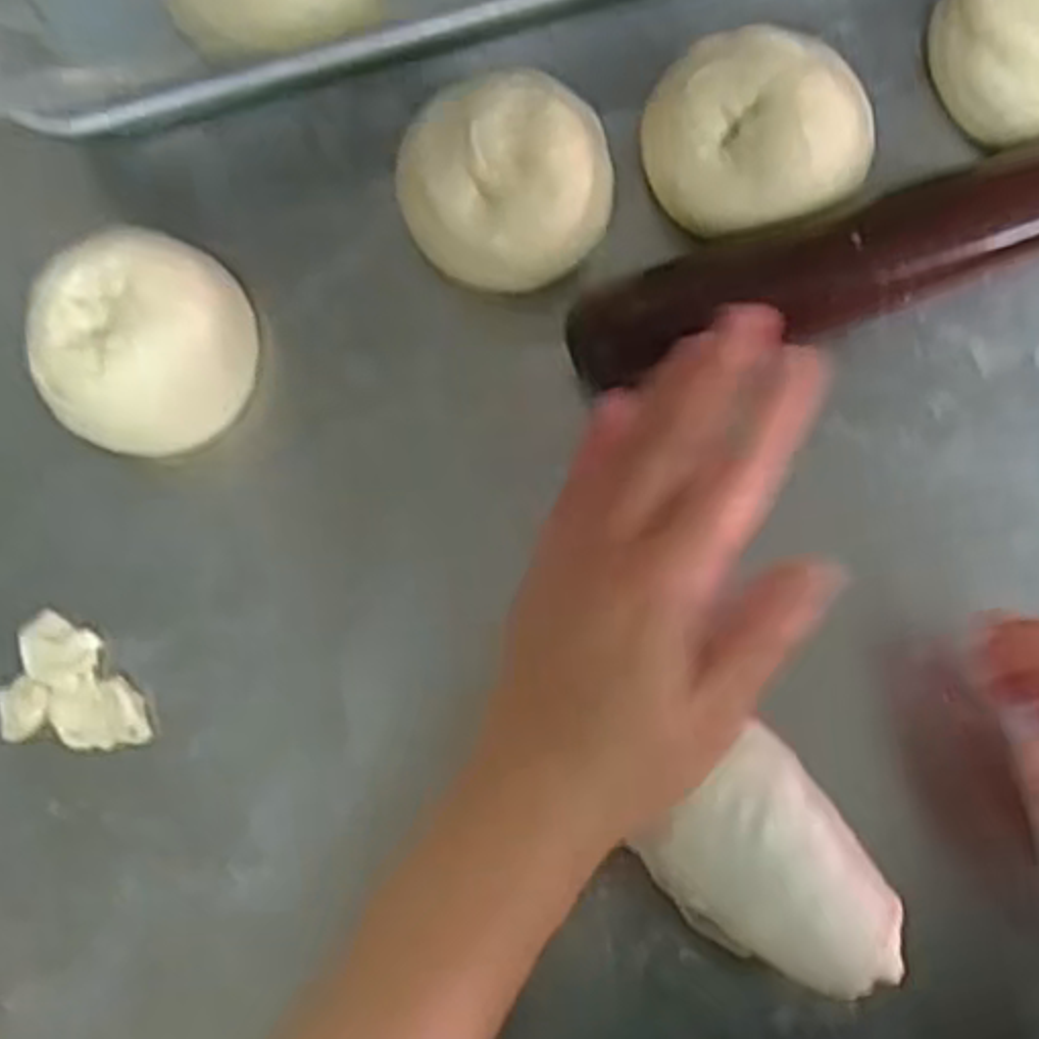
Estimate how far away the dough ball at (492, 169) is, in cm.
43.1
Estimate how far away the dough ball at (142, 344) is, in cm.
43.9
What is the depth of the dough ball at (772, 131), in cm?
44.1
